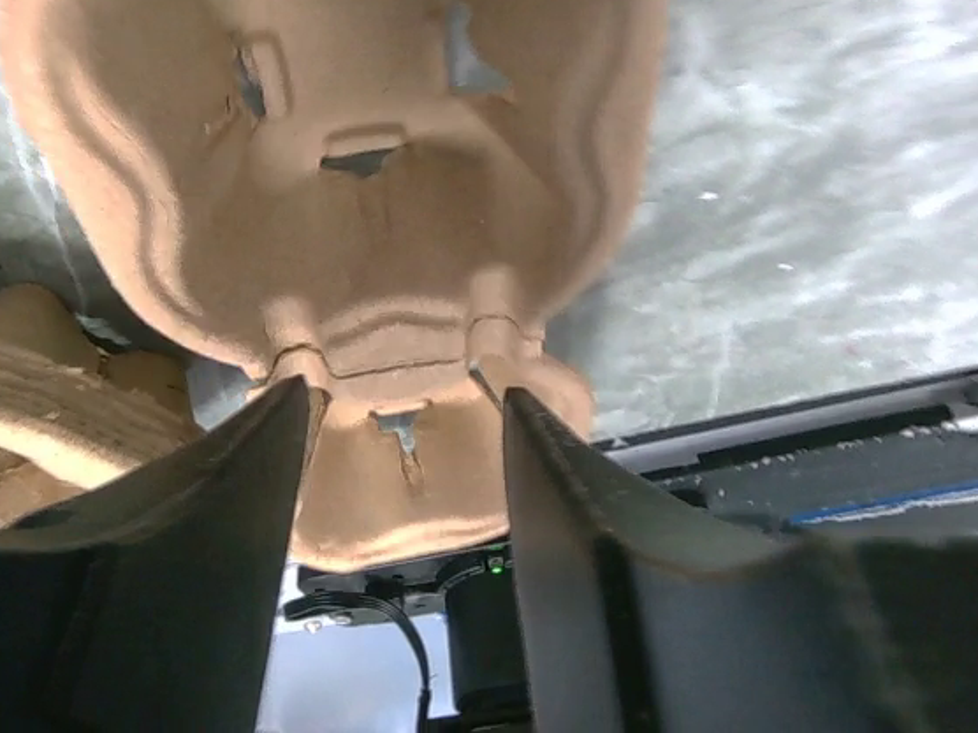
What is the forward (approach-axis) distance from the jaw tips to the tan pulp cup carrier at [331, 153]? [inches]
2.2

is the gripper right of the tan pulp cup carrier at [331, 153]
yes

